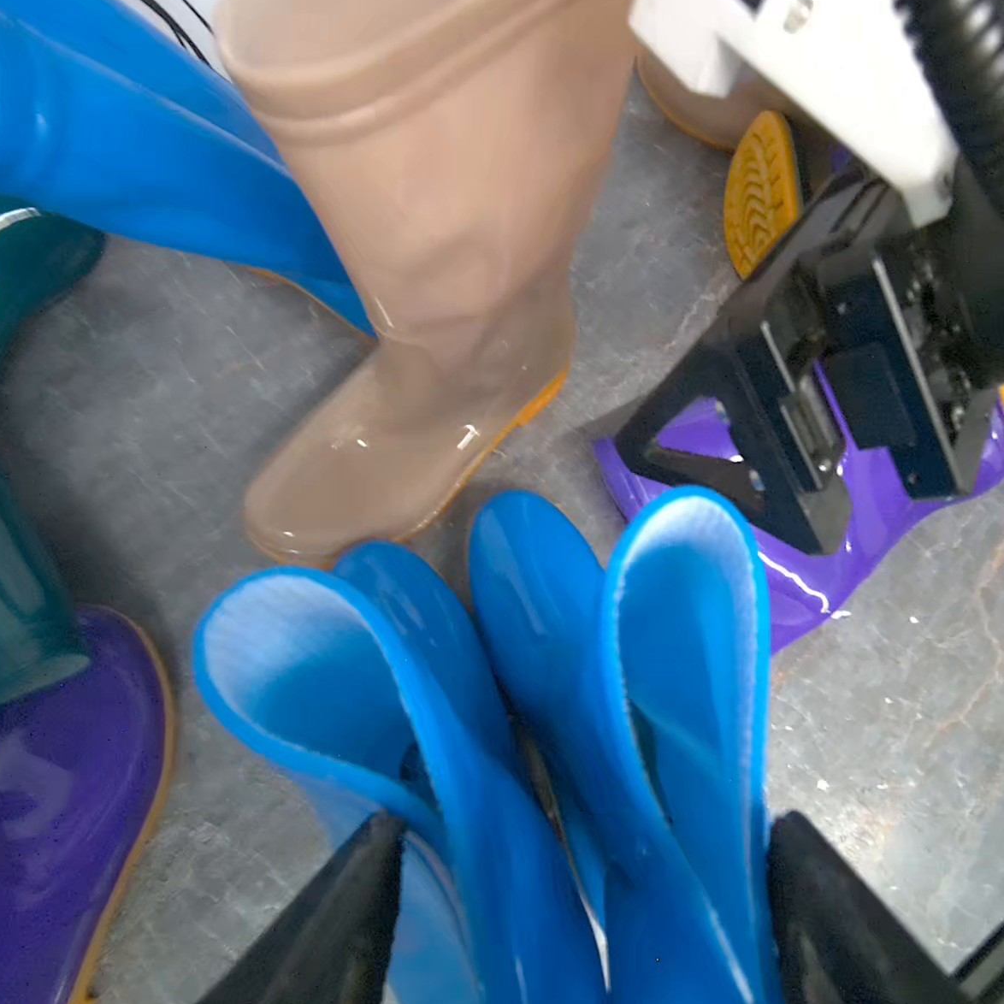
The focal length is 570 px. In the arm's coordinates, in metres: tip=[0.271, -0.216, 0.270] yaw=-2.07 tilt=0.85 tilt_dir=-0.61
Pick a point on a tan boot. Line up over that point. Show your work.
Tan boot: pixel (436, 103)
Going straight down, the gripper lands at: (533, 774)
Gap right in the image ≈ -0.043 m
Gap up in the image ≈ 0.179 m
Image right, in the arm's axes = (cos(yaw), sin(yaw)) = (cos(-2.07), sin(-2.07)) = (-0.479, -0.878)
Image up, in the arm's axes = (-sin(yaw), cos(yaw)) = (0.878, -0.479)
Move = gap right × image right + gap up × image up = -0.043 × (-0.479, -0.878) + 0.179 × (0.878, -0.479) = (0.178, -0.048) m
New position = tip + move = (0.271, -0.216) + (0.178, -0.048) = (0.449, -0.264) m
Distance to move = √(0.178² + (-0.048)²) = 0.184 m
Lined up to begin with (within 0.02 m)? 0.184 ≥ 0.02, so no
